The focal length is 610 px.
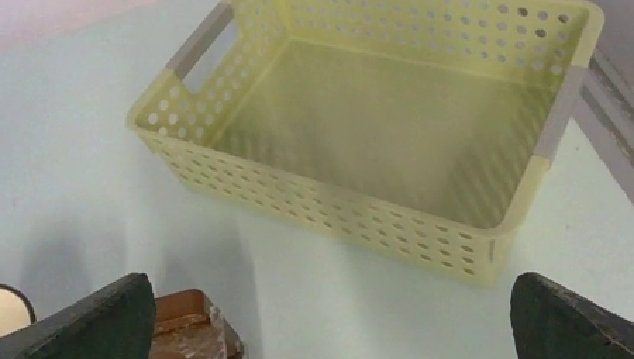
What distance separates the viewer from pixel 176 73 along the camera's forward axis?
0.472m

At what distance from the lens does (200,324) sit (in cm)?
34.7

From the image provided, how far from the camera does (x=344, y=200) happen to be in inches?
14.78

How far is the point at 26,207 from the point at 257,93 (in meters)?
0.223

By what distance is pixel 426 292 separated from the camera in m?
0.398

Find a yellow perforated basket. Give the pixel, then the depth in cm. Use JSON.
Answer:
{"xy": [336, 193], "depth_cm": 37.1}

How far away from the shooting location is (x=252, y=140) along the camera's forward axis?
1.693 ft

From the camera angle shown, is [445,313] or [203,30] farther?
[203,30]

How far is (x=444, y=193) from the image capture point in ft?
1.445

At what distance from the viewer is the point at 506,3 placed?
17.66 inches

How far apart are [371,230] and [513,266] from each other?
9.8cm

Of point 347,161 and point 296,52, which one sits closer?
point 347,161

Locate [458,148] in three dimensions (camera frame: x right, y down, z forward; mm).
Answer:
(108, -23, 463)

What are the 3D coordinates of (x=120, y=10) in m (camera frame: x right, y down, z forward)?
(-0.228, -0.195, 0.721)

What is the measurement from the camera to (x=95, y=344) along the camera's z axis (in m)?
0.112

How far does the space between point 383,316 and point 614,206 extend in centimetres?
17.4

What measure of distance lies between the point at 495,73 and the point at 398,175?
0.123 metres

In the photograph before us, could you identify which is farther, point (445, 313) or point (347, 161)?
point (347, 161)
